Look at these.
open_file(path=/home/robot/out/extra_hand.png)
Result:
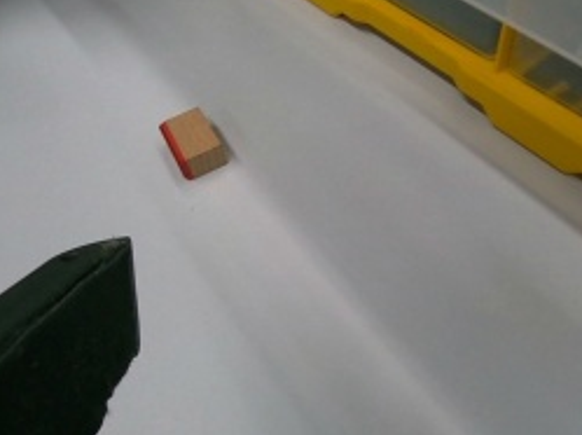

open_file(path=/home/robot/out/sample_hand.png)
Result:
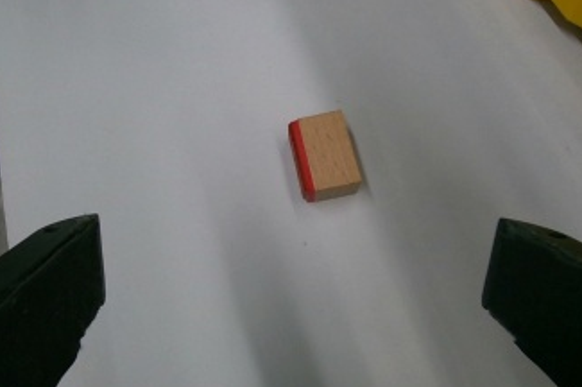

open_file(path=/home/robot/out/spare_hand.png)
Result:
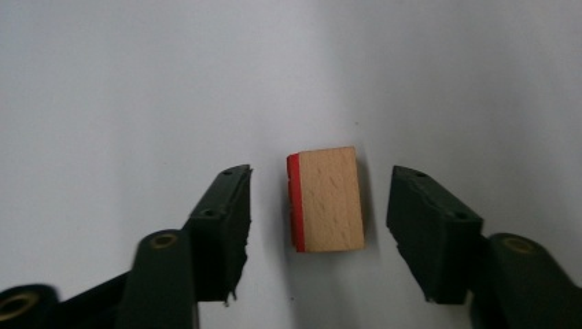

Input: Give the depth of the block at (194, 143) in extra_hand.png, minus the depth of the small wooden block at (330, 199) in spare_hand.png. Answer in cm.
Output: 16.3 cm
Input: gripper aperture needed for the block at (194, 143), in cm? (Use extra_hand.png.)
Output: 2.7 cm
